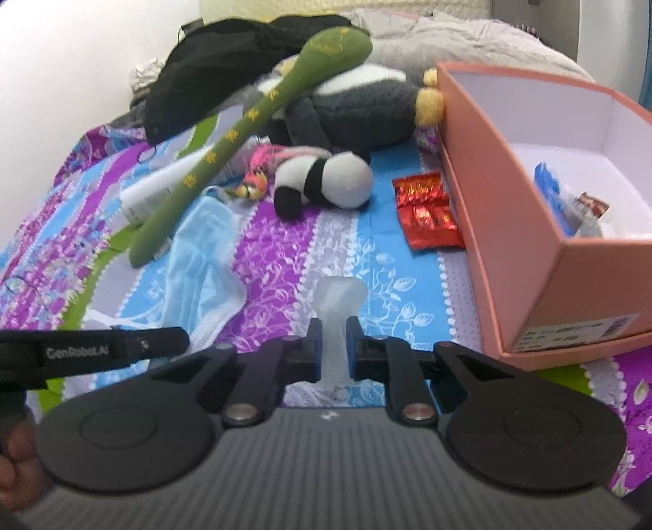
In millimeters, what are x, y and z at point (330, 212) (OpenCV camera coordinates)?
(-1, -43, 319)

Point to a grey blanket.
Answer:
[448, 36]

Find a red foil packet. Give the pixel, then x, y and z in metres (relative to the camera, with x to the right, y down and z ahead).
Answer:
(428,212), at (0.096, -0.040, 0.285)

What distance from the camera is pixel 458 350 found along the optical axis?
3.31 inches

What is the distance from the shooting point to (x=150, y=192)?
358 mm

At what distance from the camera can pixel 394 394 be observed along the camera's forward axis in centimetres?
6.3

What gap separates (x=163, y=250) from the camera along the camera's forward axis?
319 millimetres

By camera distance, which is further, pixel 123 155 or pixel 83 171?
pixel 83 171

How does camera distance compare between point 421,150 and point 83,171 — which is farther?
point 83,171

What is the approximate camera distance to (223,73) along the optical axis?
0.536 metres

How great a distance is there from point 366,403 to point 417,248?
139 millimetres

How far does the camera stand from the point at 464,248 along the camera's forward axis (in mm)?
252

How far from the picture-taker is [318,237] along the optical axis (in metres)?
0.292

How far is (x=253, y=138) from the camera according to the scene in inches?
15.39

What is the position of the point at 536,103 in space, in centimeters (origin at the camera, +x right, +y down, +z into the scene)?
(29.3, -21.3, 31.9)

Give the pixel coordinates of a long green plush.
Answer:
(244, 118)

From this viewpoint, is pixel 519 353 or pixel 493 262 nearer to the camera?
pixel 519 353

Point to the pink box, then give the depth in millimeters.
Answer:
(504, 228), 154 millimeters

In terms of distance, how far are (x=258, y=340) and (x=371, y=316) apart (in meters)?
0.086

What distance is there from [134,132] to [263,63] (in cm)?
39.2

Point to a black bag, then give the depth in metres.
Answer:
(228,60), 0.521 metres

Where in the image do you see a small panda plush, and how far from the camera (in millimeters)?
(326, 182), 307 millimeters

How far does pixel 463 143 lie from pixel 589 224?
0.131m
